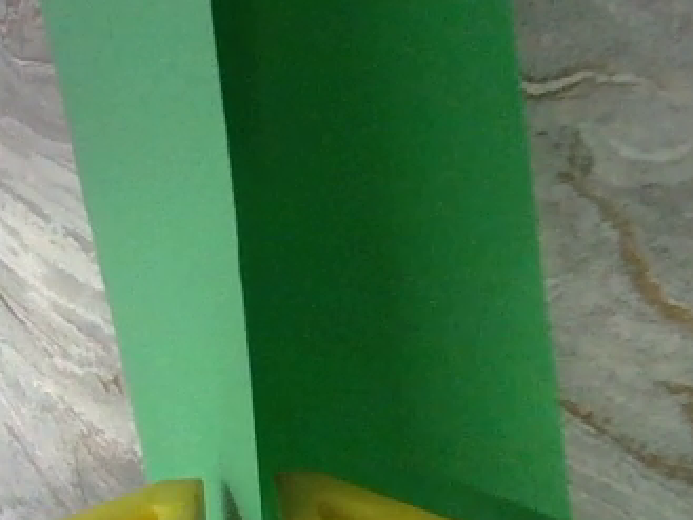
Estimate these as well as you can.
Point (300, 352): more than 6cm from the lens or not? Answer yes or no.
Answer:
Yes
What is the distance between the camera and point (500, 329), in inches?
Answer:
Roughly 3.6in
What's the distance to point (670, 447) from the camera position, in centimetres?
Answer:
Roughly 8.3cm
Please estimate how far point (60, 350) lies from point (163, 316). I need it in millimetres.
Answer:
Roughly 61mm
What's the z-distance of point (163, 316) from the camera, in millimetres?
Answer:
Roughly 152mm
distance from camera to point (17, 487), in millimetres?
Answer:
Roughly 270mm
